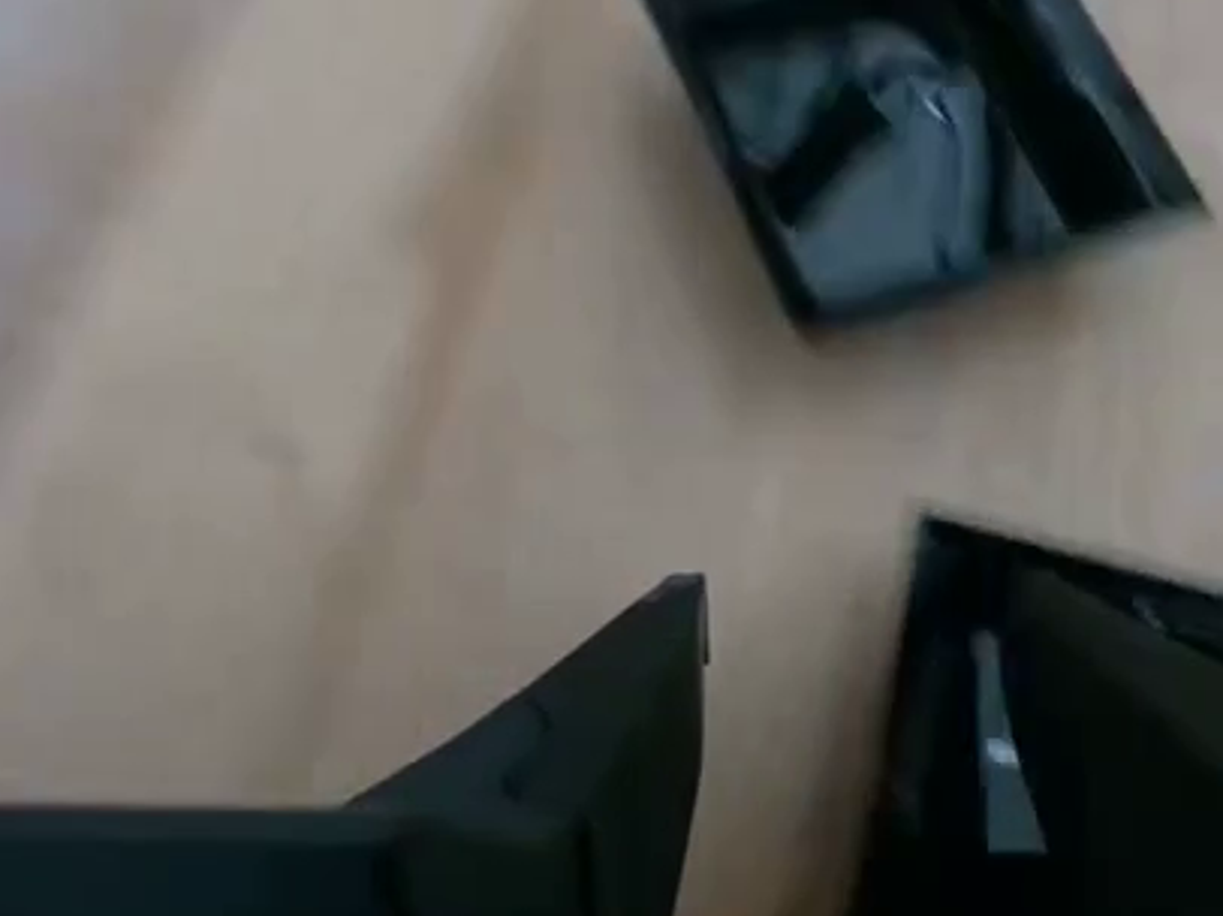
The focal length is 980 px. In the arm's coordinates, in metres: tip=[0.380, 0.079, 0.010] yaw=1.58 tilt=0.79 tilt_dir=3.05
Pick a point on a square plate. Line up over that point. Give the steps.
Square plate: at (917, 109)
Where the gripper would land: (826, 637)
Offset right in the image: about 0.013 m
Offset up in the image: about 0.075 m
Image right, in the arm's axes = (cos(yaw), sin(yaw)) = (cos(1.58), sin(1.58)) = (-0.009, 1.000)
Image up, in the arm's axes = (-sin(yaw), cos(yaw)) = (-1.000, -0.009)
Move = offset right * image right + offset up * image up = 0.013 * (-0.009, 1.000) + 0.075 * (-1.000, -0.009) = (-0.075, 0.012) m
Target = tip + move = (0.380, 0.079) + (-0.075, 0.012) = (0.305, 0.091) m
Length of the move = sqrt((-0.075)^2 + 0.012^2) = 0.076 m
Lined up already (within 0.02 m)? 0.076 >= 0.02, so no
